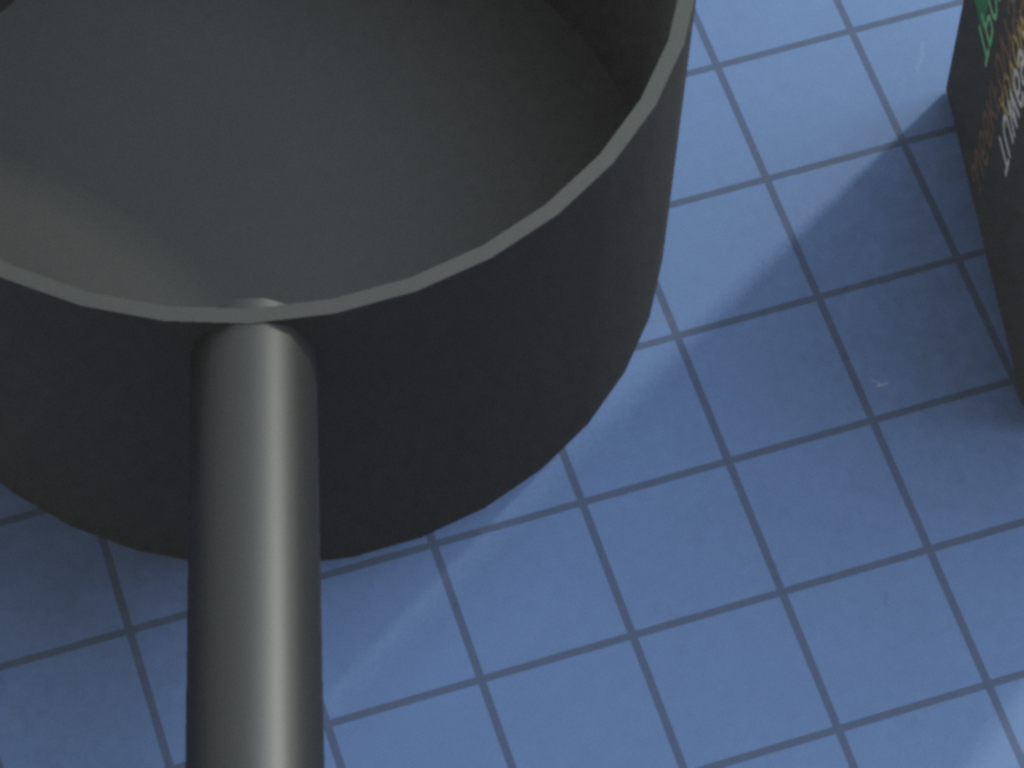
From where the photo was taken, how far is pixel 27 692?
64.2 centimetres

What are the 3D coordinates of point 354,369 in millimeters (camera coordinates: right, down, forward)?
(-28, -3, 593)

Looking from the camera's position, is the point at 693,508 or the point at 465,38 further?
the point at 465,38

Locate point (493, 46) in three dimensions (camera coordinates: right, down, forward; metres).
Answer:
(-0.004, -0.073, 0.717)

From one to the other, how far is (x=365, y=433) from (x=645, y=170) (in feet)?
0.233

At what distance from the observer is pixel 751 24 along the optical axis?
725 millimetres

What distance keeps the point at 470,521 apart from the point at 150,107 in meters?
0.120

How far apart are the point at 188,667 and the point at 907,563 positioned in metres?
0.179

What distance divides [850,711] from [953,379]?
7.9 cm

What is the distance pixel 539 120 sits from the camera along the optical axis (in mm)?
707

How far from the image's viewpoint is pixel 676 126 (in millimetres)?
638

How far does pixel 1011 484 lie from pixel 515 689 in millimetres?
110

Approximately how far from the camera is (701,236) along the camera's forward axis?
0.697 meters

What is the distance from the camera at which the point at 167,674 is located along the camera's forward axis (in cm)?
64.4

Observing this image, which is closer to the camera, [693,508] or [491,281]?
[491,281]

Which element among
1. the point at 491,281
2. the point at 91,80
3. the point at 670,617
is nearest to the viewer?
the point at 491,281

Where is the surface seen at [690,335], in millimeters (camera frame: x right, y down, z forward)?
(37, -10, 684)

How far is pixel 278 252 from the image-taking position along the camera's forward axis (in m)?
0.689

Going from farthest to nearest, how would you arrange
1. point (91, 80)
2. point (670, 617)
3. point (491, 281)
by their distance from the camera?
point (91, 80) → point (670, 617) → point (491, 281)

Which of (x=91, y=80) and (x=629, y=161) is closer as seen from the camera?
(x=629, y=161)

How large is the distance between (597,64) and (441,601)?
132mm

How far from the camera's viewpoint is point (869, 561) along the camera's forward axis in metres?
0.657

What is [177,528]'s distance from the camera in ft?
2.116
